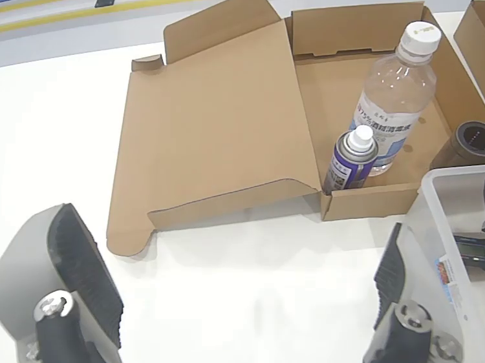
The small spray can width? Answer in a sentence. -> To fit around the small spray can, the fingers should spread 4.2 centimetres.
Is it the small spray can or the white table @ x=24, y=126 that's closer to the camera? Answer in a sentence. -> The nearer to the camera, of the small spray can and the white table, is the small spray can.
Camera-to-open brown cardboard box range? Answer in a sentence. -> Relative to the camera, the open brown cardboard box sits at a depth of 48.9 centimetres.
